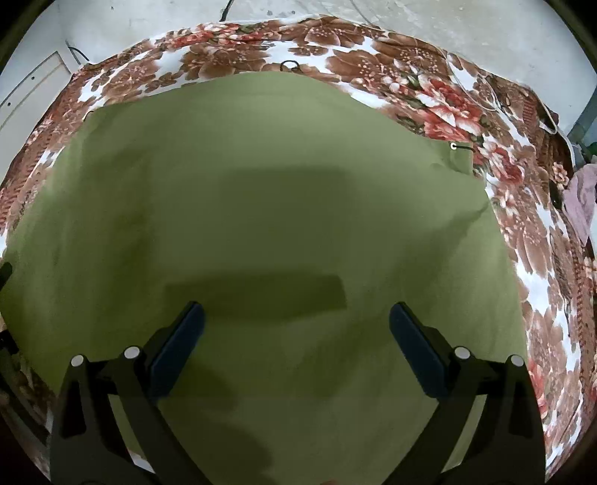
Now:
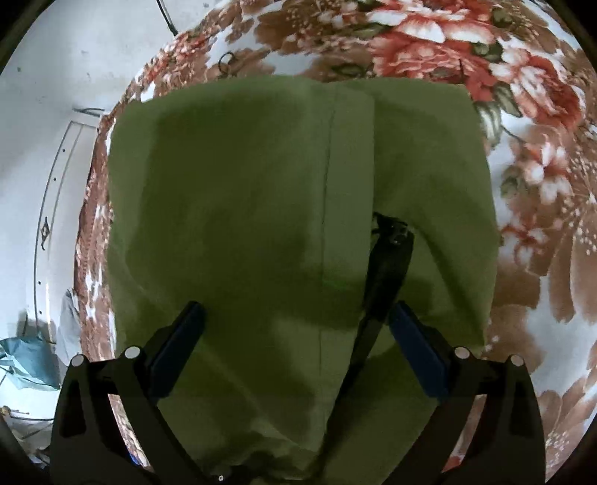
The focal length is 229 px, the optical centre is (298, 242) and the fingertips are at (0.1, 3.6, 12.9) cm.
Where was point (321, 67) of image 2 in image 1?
[389, 111]
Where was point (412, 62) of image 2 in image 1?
[444, 133]
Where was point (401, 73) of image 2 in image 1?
[440, 137]
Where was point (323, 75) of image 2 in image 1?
[392, 117]
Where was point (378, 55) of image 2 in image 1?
[426, 121]
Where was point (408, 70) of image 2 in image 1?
[444, 136]
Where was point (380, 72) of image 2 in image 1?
[427, 132]
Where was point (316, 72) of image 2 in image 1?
[387, 113]
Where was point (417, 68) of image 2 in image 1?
[447, 137]
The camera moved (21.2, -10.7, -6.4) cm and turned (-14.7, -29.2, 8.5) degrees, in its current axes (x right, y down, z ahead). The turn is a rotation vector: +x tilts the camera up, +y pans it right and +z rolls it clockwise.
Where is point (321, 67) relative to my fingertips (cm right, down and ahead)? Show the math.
Match in image 1: (389, 111)
Lens distortion: too large to triangulate
Depth ≈ 20.9 cm
Right of the camera ≈ 2.6 cm
Down from the camera ≈ -20.3 cm
Offset = (right, down, depth) - fingertips = (2.6, -20.3, 20.9) - (0.1, 3.6, 12.9) = (2.5, -23.9, 8.0) cm
Between the fingers? no
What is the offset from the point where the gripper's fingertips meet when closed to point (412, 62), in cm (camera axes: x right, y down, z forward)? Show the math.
Match in image 1: (444, 133)
Lens distortion: too large to triangulate
Depth ≈ 15.8 cm
Right of the camera ≈ 11.7 cm
Down from the camera ≈ -18.4 cm
Offset = (right, down, depth) - fingertips = (11.7, -18.4, 15.8) - (0.1, 3.6, 12.9) = (11.6, -22.0, 2.9) cm
Between the fingers? no
